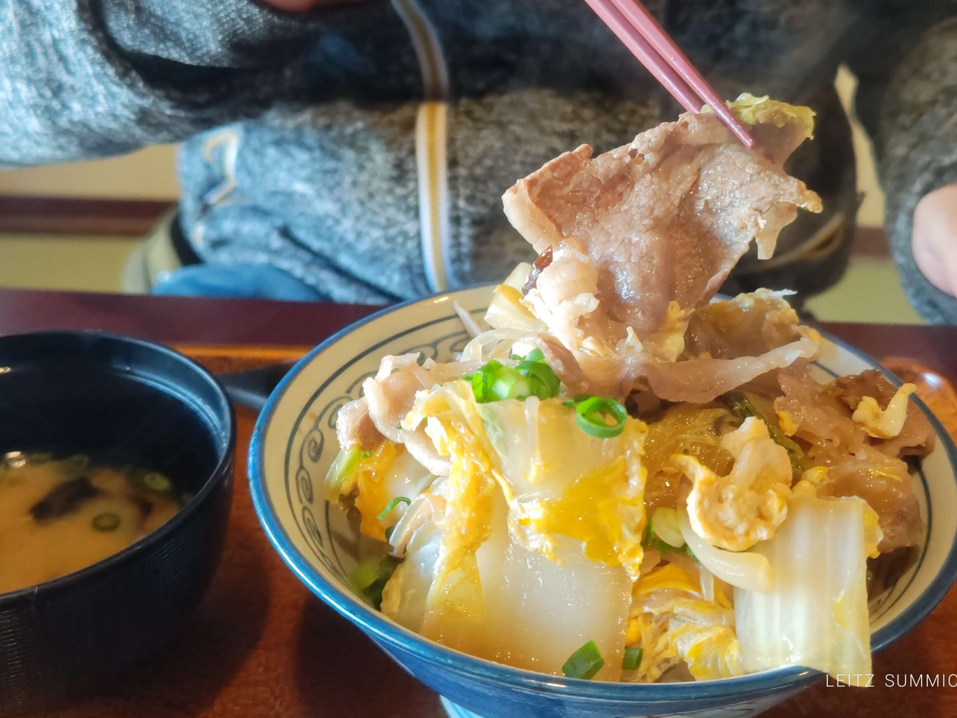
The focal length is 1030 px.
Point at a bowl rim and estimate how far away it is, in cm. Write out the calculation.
Location: (570, 684)
Edges: (263, 526), (935, 605)
Span in pixels = √((935 − 263)² + (605 − 526)²) = 677 px
Physical span ≈ 15.8 cm
Distance from the camera = focal length × physical span ÷ span in pixels = 1030 × 15.8 ÷ 677 = 24.0 cm
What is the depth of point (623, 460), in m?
0.25
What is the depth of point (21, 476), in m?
0.33
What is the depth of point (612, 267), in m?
0.29
